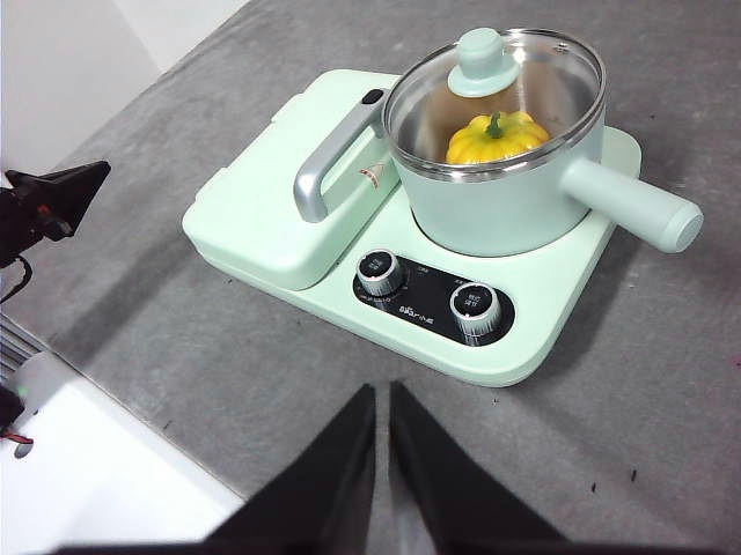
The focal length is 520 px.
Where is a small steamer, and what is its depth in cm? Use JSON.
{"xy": [498, 184], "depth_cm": 33.9}
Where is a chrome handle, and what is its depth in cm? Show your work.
Pixel: (330, 155)
Edge pixels: (299, 210), (388, 89)
Span in the image = sqrt((388 - 299)**2 + (210 - 89)**2) = 150 px
Real span ~ 13.3 cm
Depth = focal length * real span / span in the image = 520 * 13.3 / 150 = 46.1 cm
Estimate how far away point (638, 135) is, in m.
0.51
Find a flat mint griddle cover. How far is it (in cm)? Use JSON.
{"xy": [272, 204], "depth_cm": 46.5}
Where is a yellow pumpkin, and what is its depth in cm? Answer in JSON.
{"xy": [497, 139], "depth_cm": 39.9}
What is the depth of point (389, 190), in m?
0.47
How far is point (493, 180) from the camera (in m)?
0.34
